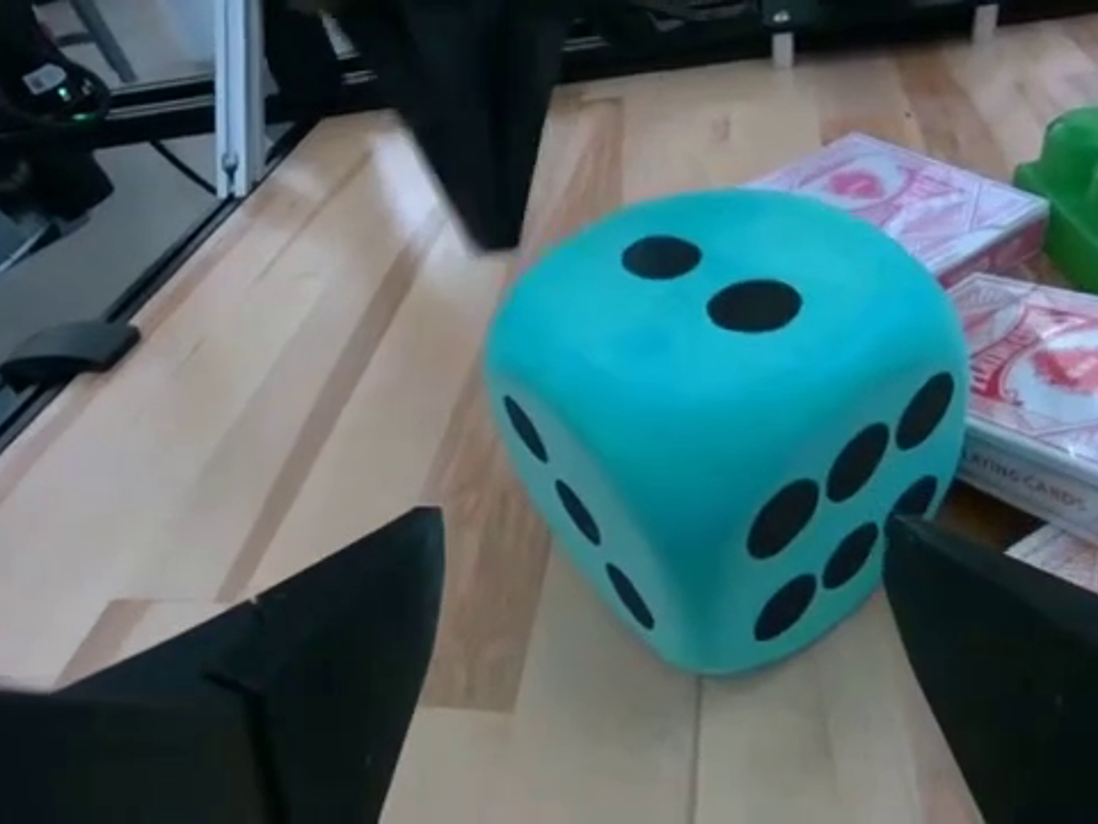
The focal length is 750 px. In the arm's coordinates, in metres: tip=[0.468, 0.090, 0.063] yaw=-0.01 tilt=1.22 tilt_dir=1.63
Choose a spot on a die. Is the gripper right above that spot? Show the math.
Die: at (723, 424)
Going straight down, the gripper lands at: (715, 765)
Offset right in the picture ≈ 0.011 m
Offset up in the picture ≈ 0.021 m
Picture right, in the arm's axes = (cos(yaw), sin(yaw)) = (cos(-0.01), sin(-0.01)) = (1.000, -0.010)
Picture up, in the arm's axes = (-sin(yaw), cos(yaw)) = (0.010, 1.000)
Move = offset right · picture right + offset up · picture up = 0.011 · (1.000, -0.010) + 0.021 · (0.010, 1.000) = (0.011, 0.021) m
New position = tip + move = (0.468, 0.090) + (0.011, 0.021) = (0.479, 0.111) m
Length of the move = √(0.011² + 0.021²) = 0.024 m
Lined up (within 0.02 m)? 0.024 ≥ 0.02, so no
